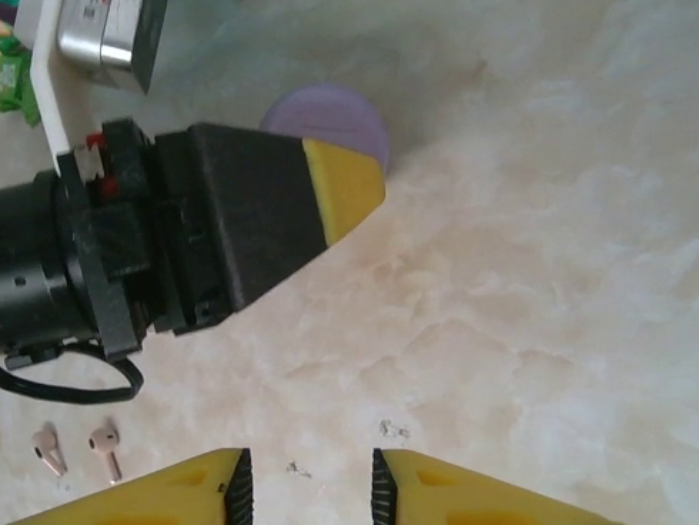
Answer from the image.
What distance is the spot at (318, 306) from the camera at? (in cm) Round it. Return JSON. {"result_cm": 26}
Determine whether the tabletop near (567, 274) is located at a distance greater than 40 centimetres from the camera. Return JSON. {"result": false}
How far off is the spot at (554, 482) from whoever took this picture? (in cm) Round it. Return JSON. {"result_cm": 21}
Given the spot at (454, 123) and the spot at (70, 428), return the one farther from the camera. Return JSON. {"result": "spot at (70, 428)"}
